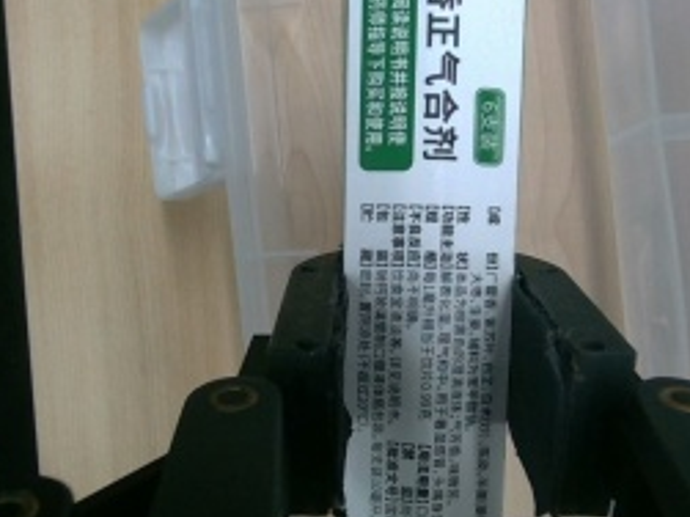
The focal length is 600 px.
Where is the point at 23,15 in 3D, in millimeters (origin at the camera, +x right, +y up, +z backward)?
(-149, 113, -283)

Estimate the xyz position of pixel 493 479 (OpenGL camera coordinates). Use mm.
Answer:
(25, -38, -100)

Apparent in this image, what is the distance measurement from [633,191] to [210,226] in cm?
20.3

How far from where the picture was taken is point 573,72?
0.28 metres

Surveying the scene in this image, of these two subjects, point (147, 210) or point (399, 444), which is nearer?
point (399, 444)

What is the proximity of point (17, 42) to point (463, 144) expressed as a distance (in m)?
0.27

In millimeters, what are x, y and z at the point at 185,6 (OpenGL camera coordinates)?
(-49, 77, -186)

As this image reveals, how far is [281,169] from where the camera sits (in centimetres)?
28.4

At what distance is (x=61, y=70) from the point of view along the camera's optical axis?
28.4 cm

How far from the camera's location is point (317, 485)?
0.08 metres

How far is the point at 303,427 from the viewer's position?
3.06 inches

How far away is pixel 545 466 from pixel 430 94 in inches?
2.26

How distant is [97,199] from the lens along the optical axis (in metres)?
0.28

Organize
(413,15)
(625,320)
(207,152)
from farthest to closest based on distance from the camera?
(625,320) > (207,152) > (413,15)

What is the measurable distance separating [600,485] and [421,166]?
0.05 metres

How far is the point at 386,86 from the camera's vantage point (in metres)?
0.09

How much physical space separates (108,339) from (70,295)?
2.7 cm

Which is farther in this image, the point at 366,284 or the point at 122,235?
the point at 122,235

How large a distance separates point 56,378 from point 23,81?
5.48 inches

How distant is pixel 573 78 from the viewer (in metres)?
0.28

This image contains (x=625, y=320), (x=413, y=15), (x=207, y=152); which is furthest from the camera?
(x=625, y=320)

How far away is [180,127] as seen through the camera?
0.727 feet

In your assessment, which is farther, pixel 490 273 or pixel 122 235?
pixel 122 235
